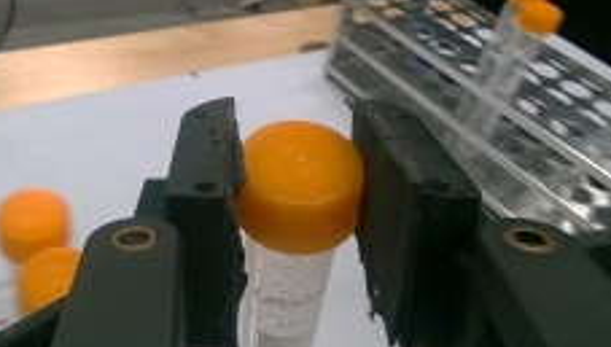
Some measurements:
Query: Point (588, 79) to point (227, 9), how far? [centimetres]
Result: Around 173.0 cm
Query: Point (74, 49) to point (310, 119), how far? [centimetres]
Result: Around 21.1 cm
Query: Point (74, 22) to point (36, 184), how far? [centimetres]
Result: Around 158.5 cm
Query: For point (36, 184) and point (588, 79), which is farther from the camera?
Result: Point (588, 79)
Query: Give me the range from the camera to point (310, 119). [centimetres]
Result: Around 43.0 cm
